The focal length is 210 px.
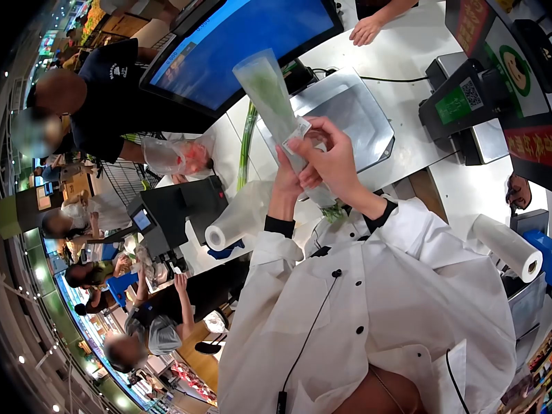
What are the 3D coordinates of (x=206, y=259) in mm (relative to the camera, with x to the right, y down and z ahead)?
(-371, 276, 1055)

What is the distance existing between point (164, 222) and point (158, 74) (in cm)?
47.4

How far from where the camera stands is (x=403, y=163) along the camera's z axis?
2.052 ft

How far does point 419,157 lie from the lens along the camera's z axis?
0.59 m

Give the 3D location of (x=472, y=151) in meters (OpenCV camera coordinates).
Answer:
(0.587, -0.178, 0.413)

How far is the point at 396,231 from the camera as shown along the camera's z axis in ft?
1.02

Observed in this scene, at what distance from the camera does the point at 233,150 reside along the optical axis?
872mm

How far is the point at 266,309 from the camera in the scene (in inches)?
14.32

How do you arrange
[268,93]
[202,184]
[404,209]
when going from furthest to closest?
[202,184] > [404,209] > [268,93]

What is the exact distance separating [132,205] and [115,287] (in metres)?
1.10

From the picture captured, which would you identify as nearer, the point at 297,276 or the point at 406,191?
the point at 297,276

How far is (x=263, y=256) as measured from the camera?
42.0 centimetres

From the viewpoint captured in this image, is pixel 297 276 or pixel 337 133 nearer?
pixel 337 133

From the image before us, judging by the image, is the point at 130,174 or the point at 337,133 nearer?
the point at 337,133

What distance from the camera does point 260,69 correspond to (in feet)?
0.70

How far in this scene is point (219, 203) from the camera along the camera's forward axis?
922 mm

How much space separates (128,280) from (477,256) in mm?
1857

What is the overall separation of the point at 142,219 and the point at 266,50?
64.8cm

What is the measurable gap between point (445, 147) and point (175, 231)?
38.19 inches

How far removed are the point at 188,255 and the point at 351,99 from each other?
1.10 m

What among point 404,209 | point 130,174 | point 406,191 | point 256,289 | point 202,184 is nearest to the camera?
point 404,209

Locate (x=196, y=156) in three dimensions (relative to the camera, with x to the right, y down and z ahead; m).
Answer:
(-0.350, -0.219, 0.868)

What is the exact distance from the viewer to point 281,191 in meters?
0.40
